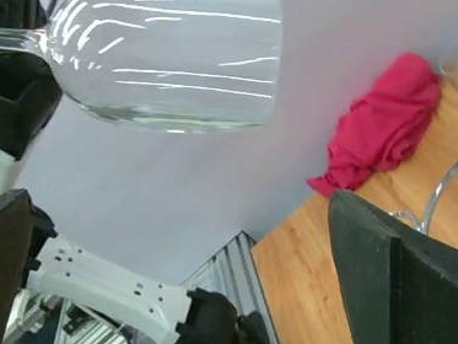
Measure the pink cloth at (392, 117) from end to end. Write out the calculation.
Physical size ≈ 26.3 cm
Edge pixels: (318, 192), (436, 74)
Size in the image = √((436 - 318)² + (192 - 74)²) = 167 px
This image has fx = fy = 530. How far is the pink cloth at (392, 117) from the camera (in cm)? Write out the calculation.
Distance from the camera = focal length × physical size / size in the image = 530 × 26.3 / 167 = 83.5 cm
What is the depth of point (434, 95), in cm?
80.9
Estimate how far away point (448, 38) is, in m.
0.885
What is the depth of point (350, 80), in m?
0.899
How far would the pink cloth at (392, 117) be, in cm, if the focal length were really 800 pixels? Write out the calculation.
Distance from the camera = focal length × physical size / size in the image = 800 × 26.3 / 167 = 126.0 cm
